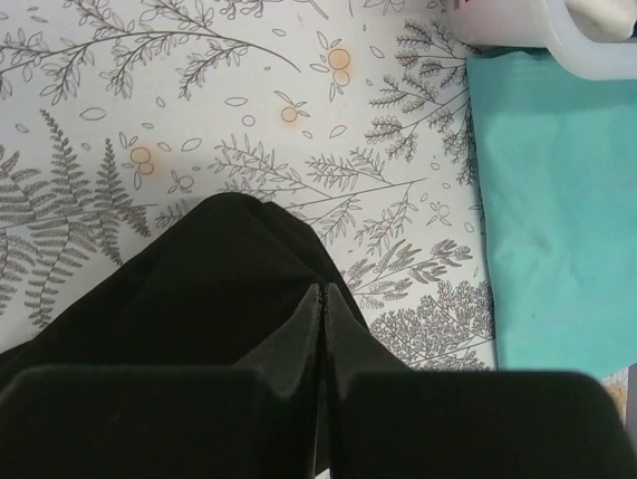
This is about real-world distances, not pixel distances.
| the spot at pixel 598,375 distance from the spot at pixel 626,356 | 28 millimeters. |
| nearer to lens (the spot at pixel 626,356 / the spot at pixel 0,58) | The spot at pixel 0,58. |
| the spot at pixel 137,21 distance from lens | 204 millimeters. |
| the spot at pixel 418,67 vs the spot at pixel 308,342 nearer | The spot at pixel 308,342. |
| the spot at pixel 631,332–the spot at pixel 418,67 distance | 268 millimeters. |
